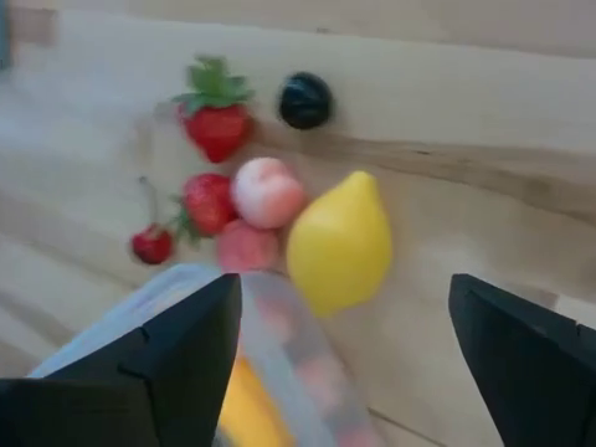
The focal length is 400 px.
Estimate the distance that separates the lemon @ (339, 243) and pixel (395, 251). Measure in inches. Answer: 1.5 in.
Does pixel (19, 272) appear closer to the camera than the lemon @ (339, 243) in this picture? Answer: No.
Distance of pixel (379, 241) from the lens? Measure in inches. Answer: 6.3 in.
